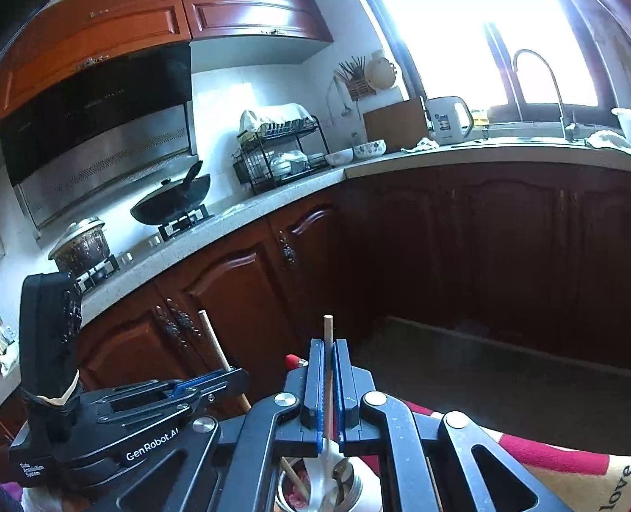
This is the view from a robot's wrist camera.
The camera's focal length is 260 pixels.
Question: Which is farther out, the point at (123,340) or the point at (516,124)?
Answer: The point at (516,124).

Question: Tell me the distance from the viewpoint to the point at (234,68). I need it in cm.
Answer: 121.3 cm.

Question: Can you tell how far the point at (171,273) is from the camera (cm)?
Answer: 62.8 cm.

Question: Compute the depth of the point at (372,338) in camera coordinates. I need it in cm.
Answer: 117.2 cm.

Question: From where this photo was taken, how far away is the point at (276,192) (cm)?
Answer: 87.8 cm.

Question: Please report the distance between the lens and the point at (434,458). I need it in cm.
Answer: 5.6 cm.

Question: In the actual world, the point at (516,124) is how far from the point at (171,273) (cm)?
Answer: 147.9 cm.

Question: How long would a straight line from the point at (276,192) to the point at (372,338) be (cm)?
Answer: 78.6 cm.

